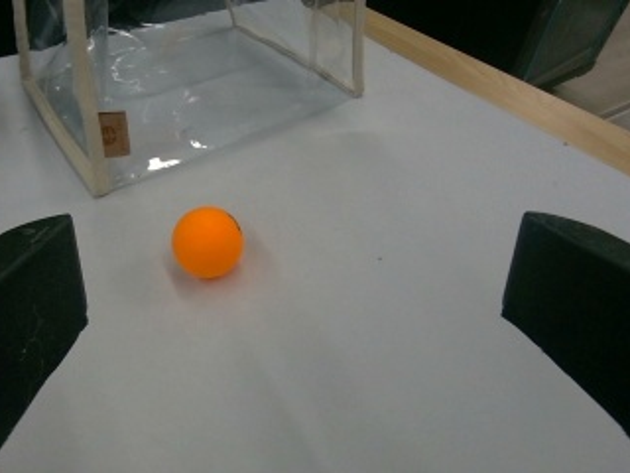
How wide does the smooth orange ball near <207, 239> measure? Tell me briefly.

Looks like 3.9 cm.

